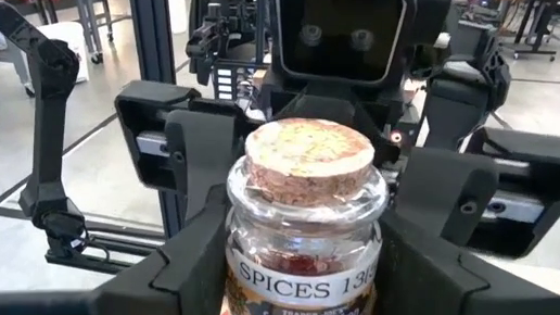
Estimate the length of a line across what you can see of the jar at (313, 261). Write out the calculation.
Physical span: about 3.7 cm
Opposite edges: (226, 255), (375, 266)
Apparent span = sqrt((375 - 226)^2 + (266 - 255)^2) = 149 px
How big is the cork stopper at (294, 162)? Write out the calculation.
Physical span: about 2.7 cm
Opposite edges: (247, 162), (371, 162)
Apparent span = 371 - 247 = 124 px
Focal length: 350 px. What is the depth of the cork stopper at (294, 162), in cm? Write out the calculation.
Distance = focal length * physical span / apparent span = 350 * 2.7 / 124 = 7.6 cm
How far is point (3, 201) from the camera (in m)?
2.168
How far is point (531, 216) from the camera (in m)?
0.136
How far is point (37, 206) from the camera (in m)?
0.623
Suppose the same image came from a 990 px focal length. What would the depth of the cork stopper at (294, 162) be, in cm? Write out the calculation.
Distance = focal length * physical span / apparent span = 990 * 2.7 / 124 = 21.6 cm
